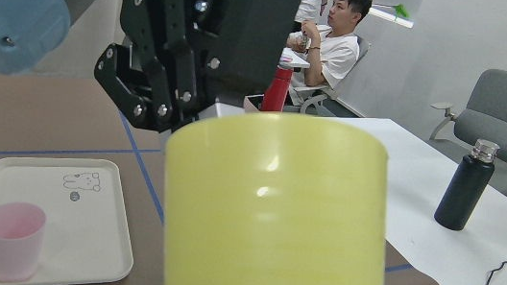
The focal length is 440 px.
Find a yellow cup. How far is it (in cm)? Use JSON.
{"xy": [276, 196], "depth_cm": 13.3}
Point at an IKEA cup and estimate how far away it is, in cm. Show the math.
Position in the image: (12, 227)
Edge pixels: (14, 202), (14, 281)
Size in the image = 281 − 202 = 79 px
Physical size ≈ 10.1 cm
Distance = focal length × physical size / size in the image = 440 × 10.1 / 79 = 56.3 cm
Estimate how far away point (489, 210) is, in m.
1.199
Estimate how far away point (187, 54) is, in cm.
19.4
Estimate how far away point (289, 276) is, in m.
0.129
